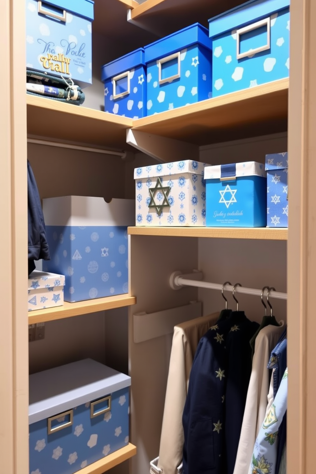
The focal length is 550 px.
What's the range from the camera to the clothing rod seen at <76, 147>?
(A) 213 centimetres
(B) 1118 centimetres
(C) 644 centimetres
(D) 370 centimetres

A

Given the small patterned gift box seen at <276, 189> and the white box with blue snowflakes seen at <89, 244>, return the one farther from the camera.
(A) the small patterned gift box
(B) the white box with blue snowflakes

B

Say whether the box lid seen at <71, 387> is located less than 440 centimetres from the camera that shot this.
(A) Yes
(B) No

A

Estimate the real-world distance between the small patterned gift box seen at <276, 189> and the dark hanging garment seen at <35, 224>.
(A) 144 centimetres
(B) 73 centimetres

B

What's the range from the camera to the dark hanging garment seen at <35, 224>?
(A) 49 centimetres
(B) 167 centimetres
(C) 111 centimetres
(D) 74 centimetres

B

What's the distance from my viewpoint to the point at <109, 335>?
(A) 235 centimetres
(B) 354 centimetres

A

Say whether the point at <90, 268> is located less than 80 centimetres from the camera that shot this.
(A) No
(B) Yes

A

Estimate the distance from the camera to the point at <46, 284>.
(A) 286 centimetres
(B) 176 centimetres

B

